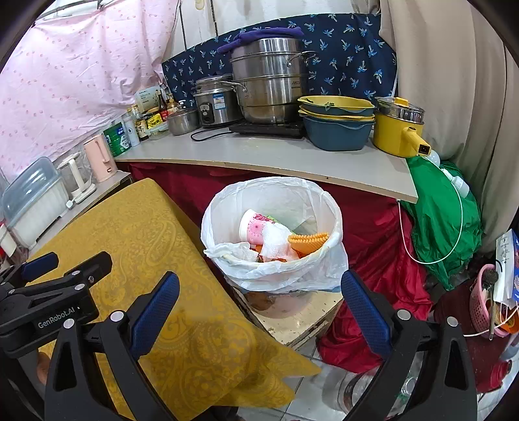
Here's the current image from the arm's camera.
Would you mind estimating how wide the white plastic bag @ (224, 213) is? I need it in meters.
I'd put it at 0.233 meters.
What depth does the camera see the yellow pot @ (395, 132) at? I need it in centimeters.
44.7 centimeters or so.
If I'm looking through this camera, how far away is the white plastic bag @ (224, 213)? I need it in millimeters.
Roughly 411 millimeters from the viewpoint.
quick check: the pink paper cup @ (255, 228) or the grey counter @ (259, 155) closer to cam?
I'd say the pink paper cup.
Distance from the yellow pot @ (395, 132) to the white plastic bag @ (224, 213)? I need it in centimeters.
52.2 centimeters
